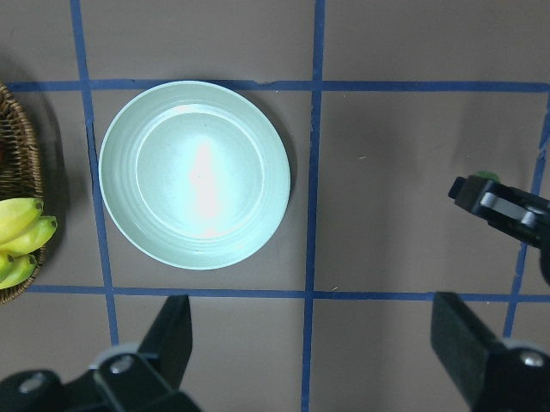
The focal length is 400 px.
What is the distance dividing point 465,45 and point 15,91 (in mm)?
460

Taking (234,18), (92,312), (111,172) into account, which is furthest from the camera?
(92,312)

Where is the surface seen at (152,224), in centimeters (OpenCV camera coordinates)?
(-14.3, 2.2, 44.3)

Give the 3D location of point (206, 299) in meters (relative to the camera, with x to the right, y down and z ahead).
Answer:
(-0.090, 0.113, 0.480)

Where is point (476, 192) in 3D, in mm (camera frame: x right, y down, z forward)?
(144, -9, 298)

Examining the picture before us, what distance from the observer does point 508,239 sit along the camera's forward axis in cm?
44.9

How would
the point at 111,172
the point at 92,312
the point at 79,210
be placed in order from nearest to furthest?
the point at 111,172
the point at 79,210
the point at 92,312

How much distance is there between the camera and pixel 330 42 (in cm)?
39.6

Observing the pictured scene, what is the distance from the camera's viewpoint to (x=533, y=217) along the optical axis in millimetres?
257

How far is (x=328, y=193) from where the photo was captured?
439mm

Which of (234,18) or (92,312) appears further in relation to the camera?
(92,312)

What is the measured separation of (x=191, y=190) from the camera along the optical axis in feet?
1.43

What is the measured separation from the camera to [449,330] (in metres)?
0.13

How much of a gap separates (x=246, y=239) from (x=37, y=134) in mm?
250

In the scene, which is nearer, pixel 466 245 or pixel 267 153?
pixel 267 153

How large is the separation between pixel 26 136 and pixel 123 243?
14.8cm

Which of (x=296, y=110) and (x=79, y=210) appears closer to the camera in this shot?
(x=296, y=110)

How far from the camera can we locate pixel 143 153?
1.389 ft

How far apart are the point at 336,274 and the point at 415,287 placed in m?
0.09

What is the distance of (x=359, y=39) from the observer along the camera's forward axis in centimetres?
39.4

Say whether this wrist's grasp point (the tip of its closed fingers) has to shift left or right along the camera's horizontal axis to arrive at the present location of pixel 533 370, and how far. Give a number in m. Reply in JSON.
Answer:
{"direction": "right", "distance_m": 0.048}

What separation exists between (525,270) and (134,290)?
0.46m

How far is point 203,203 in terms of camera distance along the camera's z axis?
44.0 cm

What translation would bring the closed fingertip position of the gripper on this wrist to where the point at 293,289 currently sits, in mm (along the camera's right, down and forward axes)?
(2, 62, 315)

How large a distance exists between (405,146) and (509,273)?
19.6 centimetres

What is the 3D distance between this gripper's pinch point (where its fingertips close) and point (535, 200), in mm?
192

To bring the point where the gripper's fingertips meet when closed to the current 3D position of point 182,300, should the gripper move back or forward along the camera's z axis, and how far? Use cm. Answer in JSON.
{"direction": "back", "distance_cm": 2.3}
